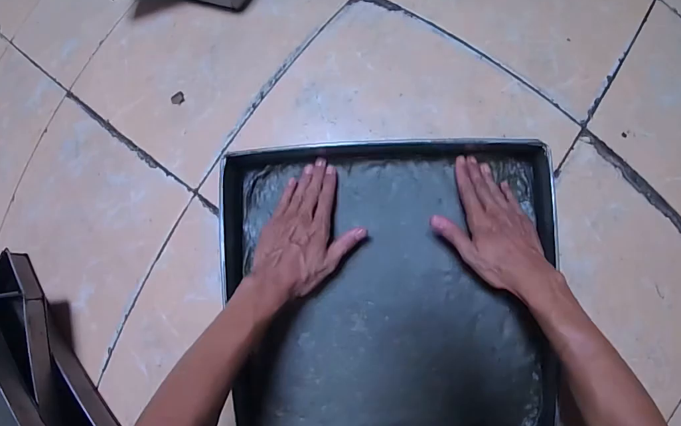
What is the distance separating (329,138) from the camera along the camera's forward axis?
0.550 meters

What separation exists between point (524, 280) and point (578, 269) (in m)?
0.160

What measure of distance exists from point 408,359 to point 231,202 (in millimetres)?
303

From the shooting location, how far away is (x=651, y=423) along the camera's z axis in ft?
0.817

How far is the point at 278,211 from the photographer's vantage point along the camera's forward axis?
501 mm

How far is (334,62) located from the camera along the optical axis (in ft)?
1.857

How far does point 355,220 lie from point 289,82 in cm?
22.8

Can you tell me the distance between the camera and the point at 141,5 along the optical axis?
0.628 metres

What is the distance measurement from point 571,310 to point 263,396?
0.403 meters

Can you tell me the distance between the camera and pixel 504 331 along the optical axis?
0.475m

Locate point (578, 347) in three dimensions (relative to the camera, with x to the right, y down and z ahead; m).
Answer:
(0.226, 0.123, 0.324)

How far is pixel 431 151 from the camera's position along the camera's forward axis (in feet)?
1.694

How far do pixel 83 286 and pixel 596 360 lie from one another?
71.4 cm

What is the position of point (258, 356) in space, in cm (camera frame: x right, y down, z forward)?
(-11.2, 18.4, 50.9)

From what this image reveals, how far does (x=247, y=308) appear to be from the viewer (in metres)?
0.399

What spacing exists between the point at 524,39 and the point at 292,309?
0.524m

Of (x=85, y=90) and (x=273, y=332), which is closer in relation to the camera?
(x=273, y=332)

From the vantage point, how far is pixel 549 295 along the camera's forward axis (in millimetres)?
368

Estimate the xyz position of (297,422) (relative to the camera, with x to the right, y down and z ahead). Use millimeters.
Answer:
(-65, 275, 492)
